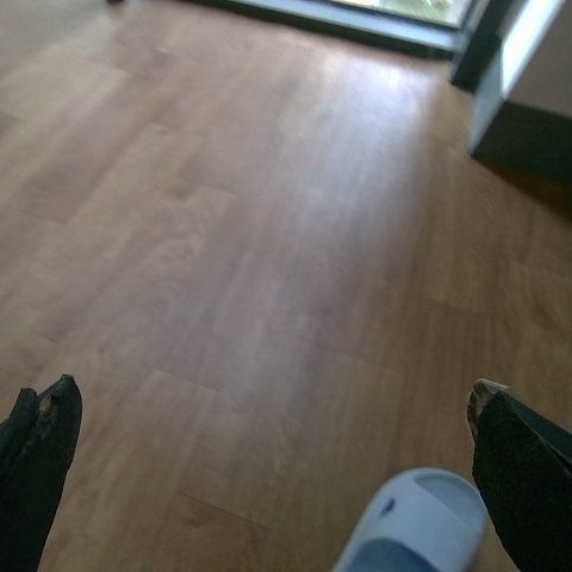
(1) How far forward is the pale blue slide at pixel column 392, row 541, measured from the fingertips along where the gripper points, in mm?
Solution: 180 millimeters or so.
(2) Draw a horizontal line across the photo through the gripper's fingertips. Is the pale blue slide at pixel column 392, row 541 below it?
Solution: Yes.
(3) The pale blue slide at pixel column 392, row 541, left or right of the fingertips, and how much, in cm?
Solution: Estimate: 14.1 centimeters to the right.
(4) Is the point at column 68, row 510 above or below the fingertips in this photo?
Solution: The point at column 68, row 510 appears below the fingertips in the photo.
